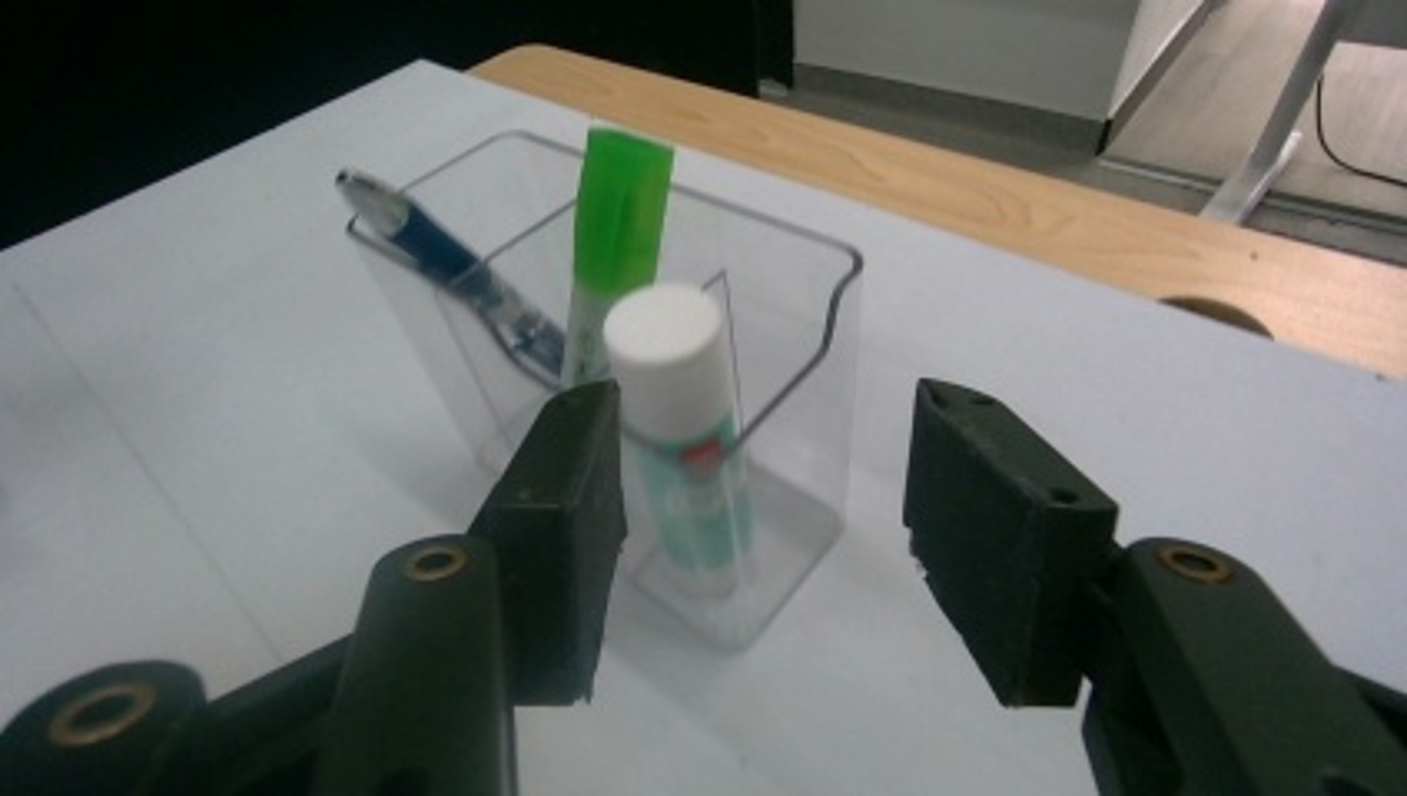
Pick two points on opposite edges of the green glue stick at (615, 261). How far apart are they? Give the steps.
Real size ≈ 2.1 cm
Opposite edges: (574, 255), (656, 268)
Size in pixels = √((656 − 574)² + (268 − 255)²) = 83 px
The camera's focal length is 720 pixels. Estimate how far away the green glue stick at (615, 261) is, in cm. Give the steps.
Distance from the camera = focal length × real size ÷ size in pixels = 720 × 2.1 ÷ 83 = 18.2 cm
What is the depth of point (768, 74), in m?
1.897
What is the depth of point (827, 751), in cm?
18.2
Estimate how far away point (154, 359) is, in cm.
33.0
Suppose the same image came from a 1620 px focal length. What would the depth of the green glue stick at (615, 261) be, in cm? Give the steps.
Distance from the camera = focal length × real size ÷ size in pixels = 1620 × 2.1 ÷ 83 = 41.0 cm
